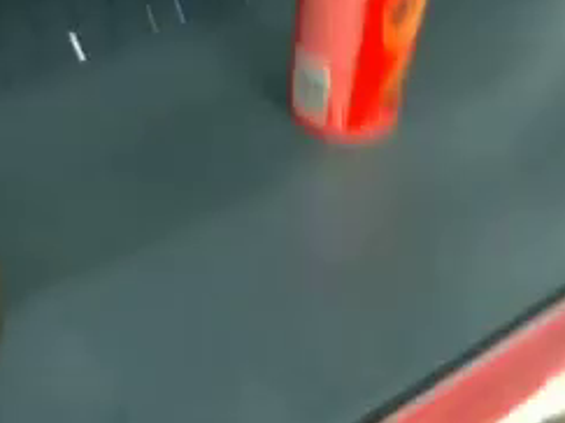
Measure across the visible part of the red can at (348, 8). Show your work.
Actual size ≈ 6.4 cm
Edge pixels: (299, 4), (421, 15)
Size in pixels = √((421 - 299)² + (15 - 4)²) = 122 px
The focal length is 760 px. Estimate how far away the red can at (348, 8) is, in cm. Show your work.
Distance = focal length · actual size / size in pixels = 760 · 6.4 / 122 = 39.9 cm
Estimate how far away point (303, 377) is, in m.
0.348
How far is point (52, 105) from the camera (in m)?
0.456
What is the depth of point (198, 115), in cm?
45.5
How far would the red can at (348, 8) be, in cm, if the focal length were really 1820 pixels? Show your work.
Distance = focal length · actual size / size in pixels = 1820 · 6.4 / 122 = 95.5 cm
